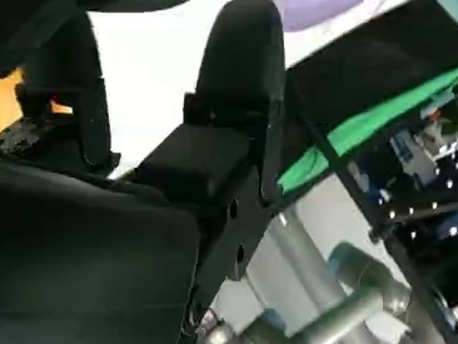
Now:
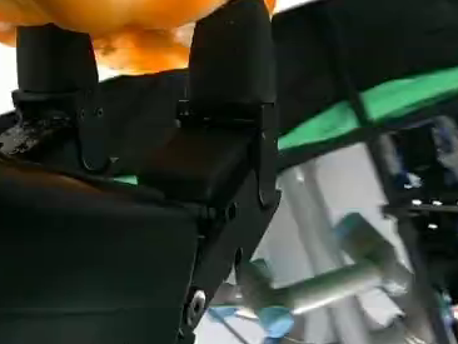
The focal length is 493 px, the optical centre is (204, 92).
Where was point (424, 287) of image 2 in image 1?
[422, 296]
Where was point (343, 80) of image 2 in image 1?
[308, 129]
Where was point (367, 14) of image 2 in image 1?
[313, 65]
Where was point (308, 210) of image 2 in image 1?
[298, 250]
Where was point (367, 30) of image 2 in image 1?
[317, 79]
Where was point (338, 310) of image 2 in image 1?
[350, 342]
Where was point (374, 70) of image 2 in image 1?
[332, 113]
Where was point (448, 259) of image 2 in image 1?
[436, 263]
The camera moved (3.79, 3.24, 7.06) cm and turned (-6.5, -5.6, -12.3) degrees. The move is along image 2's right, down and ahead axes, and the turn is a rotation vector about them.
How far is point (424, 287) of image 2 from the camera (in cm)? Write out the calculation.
Same point in image 1: (422, 296)
Lens distortion: small
With the camera's turn undone = (422, 296) rotated by (6.5, 5.6, 12.3) degrees = (427, 287)
Parallax in x = 427 − 424 = 3 px, too small to triangulate
Depth by eye ≈ 79.2 cm
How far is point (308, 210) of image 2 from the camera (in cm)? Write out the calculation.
Same point in image 1: (298, 250)
Lens distortion: small
With the camera's turn undone = (298, 250) rotated by (6.5, 5.6, 12.3) degrees = (315, 214)
Parallax in x = 315 − 308 = 7 px, too small to triangulate
Depth by eye ≈ 163.0 cm
